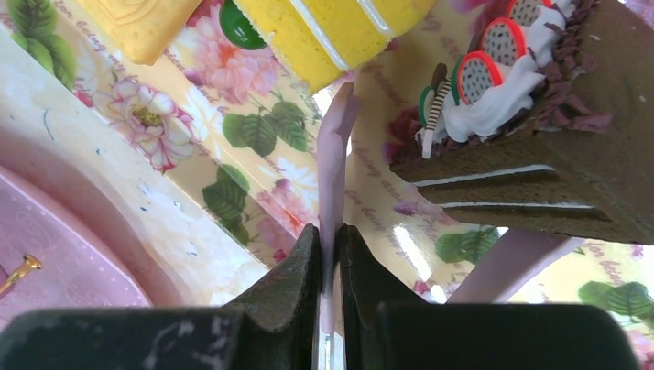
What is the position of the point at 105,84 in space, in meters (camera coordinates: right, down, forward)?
(-0.082, -0.037, 0.148)

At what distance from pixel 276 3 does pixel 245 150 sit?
76 mm

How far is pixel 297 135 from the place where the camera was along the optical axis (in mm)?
136

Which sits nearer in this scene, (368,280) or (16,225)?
(368,280)

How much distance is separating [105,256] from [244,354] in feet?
0.675

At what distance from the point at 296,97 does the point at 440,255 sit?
0.254 ft

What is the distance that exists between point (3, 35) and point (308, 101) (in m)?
0.138

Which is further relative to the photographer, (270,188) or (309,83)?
(270,188)

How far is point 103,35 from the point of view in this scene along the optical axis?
0.143m

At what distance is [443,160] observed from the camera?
91 mm

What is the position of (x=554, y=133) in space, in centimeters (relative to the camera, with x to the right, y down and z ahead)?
(3.5, -0.8, 5.9)

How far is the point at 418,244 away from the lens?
147 millimetres

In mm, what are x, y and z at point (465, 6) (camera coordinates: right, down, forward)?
(34, -43, 93)

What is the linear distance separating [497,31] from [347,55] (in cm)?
3.0

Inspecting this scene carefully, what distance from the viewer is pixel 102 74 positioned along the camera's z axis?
0.148 metres

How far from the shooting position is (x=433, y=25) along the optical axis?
9.8 centimetres

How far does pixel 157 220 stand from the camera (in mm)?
209

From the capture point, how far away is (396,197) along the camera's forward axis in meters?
0.137

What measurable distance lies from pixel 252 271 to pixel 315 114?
108mm

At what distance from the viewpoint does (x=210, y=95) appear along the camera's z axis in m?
0.141

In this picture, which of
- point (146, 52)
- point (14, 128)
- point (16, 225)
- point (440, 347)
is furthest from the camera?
point (16, 225)

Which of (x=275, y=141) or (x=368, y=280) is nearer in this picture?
(x=368, y=280)

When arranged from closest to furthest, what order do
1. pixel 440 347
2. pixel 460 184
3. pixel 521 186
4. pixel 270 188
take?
pixel 440 347
pixel 521 186
pixel 460 184
pixel 270 188
